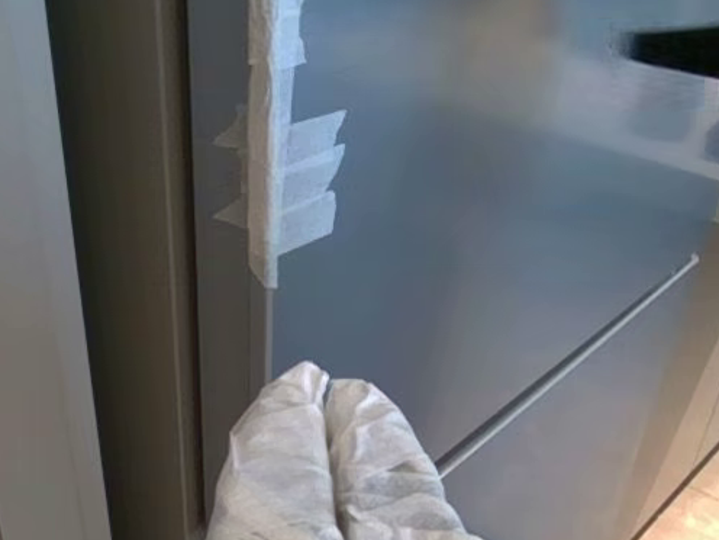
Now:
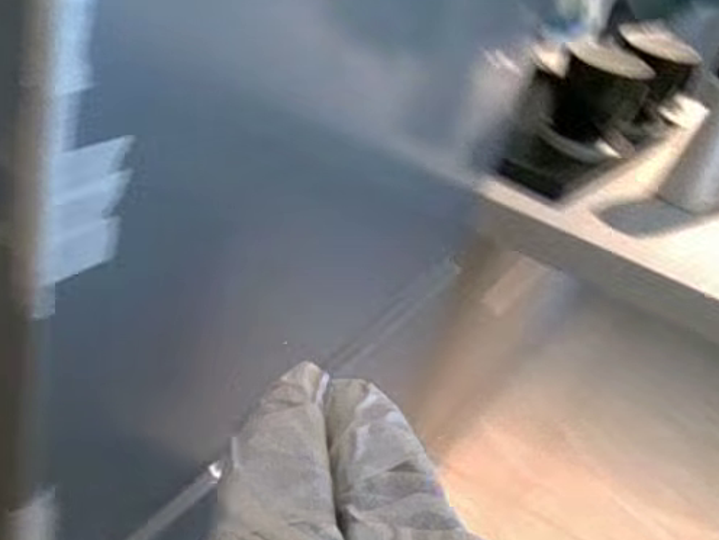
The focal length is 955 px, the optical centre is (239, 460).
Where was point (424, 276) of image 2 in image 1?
[661, 266]
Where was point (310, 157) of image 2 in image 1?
[529, 134]
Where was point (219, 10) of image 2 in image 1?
out of view
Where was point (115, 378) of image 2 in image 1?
[341, 355]
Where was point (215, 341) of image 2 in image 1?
[439, 324]
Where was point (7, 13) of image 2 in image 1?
[231, 3]
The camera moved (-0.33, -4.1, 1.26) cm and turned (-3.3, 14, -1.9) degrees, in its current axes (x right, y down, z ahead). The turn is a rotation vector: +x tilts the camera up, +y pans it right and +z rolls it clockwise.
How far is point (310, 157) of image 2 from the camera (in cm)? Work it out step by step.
In image 1: (529, 134)
Lens distortion: small
Without the rotation = (529, 134) rotated by (3.3, -14, 1.9) degrees = (302, 93)
Shift in y = 93 − 157 = -64 px
Pixels from centre = 93 − 460 = -367 px
Depth = (focal length × move down − pixels from centre × move ahead) / shift = (955 × (-4.1) − (-367) × 1.26) / (-64) = (-3915.5 − (-462.42)) / (-64) = -3453.08 / (-64) = 54.0 cm
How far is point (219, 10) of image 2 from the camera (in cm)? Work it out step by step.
In image 1: out of view, so can't triangulate
Estimated depth ≈ 39.4 cm
